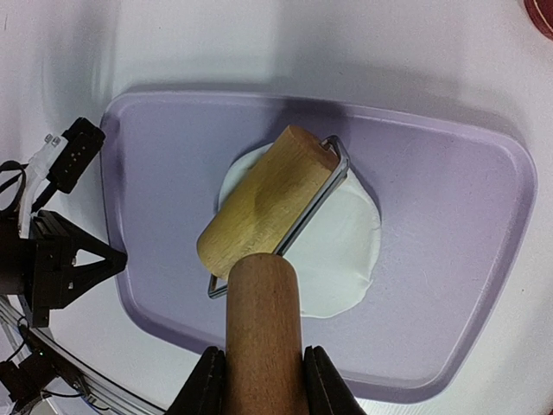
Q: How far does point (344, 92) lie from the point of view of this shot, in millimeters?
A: 152 mm.
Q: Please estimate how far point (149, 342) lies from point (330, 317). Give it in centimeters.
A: 19.8 cm.
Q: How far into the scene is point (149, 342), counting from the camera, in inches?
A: 10.9 in.
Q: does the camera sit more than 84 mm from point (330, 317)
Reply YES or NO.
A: YES.
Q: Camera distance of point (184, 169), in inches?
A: 7.7 in.
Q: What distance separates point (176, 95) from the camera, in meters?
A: 0.179 m.
